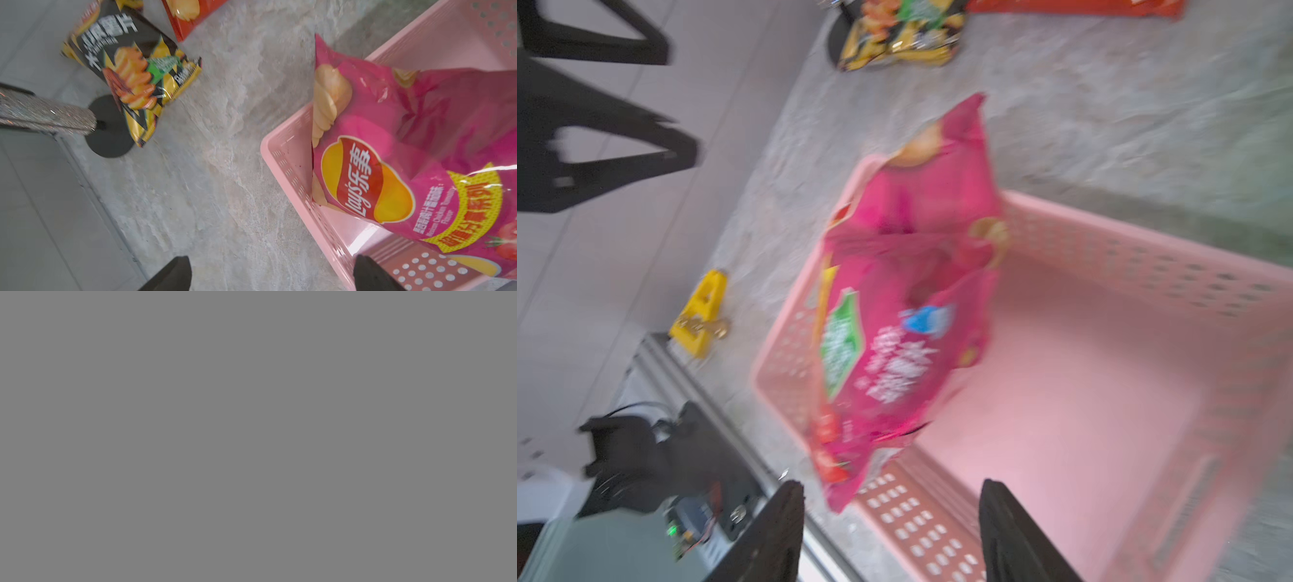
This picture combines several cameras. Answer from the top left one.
With 10cm more along my pointing direction, would I still be short of the glittery microphone near [44, 115]? Return a boolean.
true

The gripper should point straight at the glittery microphone near [44, 115]. How far must it move in each in-plane direction (cm)?
28.4cm to the left; 1.4cm up

How far must the arm move sideways so the gripper is aligned with the black bag near [125, 62] (cm)?
21.1cm to the left

which direction should the robot hand go, and how much, to face the magenta potato chips bag near [427, 164] straight on
Answer in cm.
11.3cm to the right; 1.3cm up

